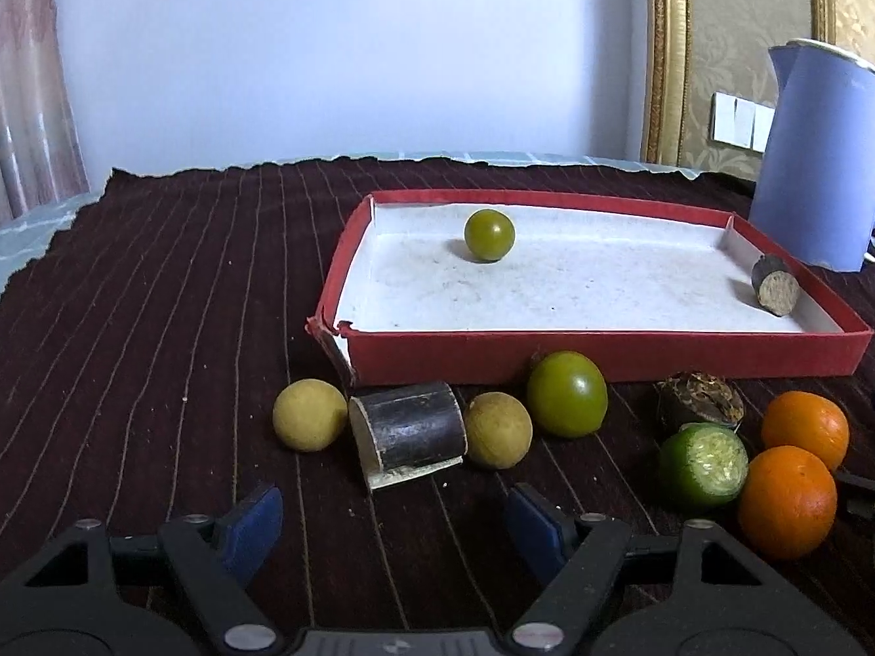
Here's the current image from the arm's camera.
A robot ignoring depth compares the image sizes of the cut green fruit seen at <704, 465> and the dark cut stub. Would it underestimate or overestimate the true size of the dark cut stub relative to the cut green fruit seen at <704, 465>?
Answer:
Underestimate
If a fog effect that thickens with distance were added to this image, which of the dark cut stub or the cut green fruit seen at <704, 465> would stay more clearly visible?
Answer:
The cut green fruit
In image coordinates where y increases downward, which object has the smaller y value: the small green fruit seen at <489, 235> or the cut green fruit seen at <704, 465>?
Answer:
The small green fruit
Which direction of camera yaw, left or right, would bring the dark striped cloth seen at <138, 346> closer to the middle of the image?
Answer:
Left
If a tool must reach the small green fruit seen at <489, 235> from the side facing the cut green fruit seen at <704, 465>, is that right or left, from the camera's view?
Answer:
Right
If the arms must not cross, with one working from the image's left and the other from its right, which object goes to the right arm, the small green fruit seen at <489, 235> or the cut green fruit seen at <704, 465>?
Answer:
The cut green fruit
